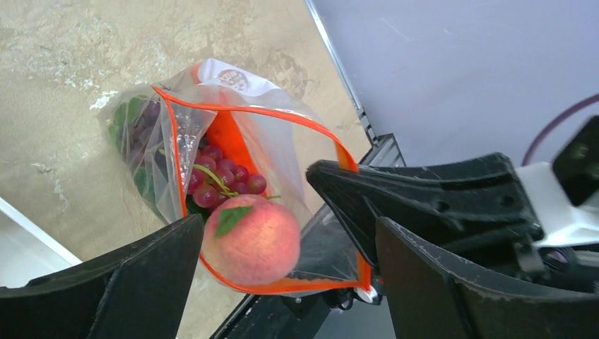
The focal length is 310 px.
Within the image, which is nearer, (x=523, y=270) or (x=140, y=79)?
(x=523, y=270)

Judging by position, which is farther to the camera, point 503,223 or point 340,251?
point 340,251

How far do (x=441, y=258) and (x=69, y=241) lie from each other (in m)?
0.329

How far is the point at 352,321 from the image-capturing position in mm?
532

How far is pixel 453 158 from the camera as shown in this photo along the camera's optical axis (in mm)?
596

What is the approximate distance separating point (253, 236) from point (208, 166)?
0.081 metres

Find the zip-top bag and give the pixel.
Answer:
(282,148)

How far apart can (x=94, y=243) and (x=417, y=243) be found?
31.6 cm

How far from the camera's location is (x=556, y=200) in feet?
0.555

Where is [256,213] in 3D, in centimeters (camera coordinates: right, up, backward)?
(-3.1, -2.8, -20.2)

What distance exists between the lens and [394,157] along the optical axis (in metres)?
0.652

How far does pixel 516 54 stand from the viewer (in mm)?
434

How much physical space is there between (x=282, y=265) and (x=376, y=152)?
463mm

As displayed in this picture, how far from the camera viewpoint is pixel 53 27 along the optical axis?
286mm

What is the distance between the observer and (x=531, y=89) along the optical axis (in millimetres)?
448

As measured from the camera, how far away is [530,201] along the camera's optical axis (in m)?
0.164

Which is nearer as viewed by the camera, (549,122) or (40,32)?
(40,32)

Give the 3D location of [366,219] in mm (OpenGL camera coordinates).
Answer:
(42, -32, -202)
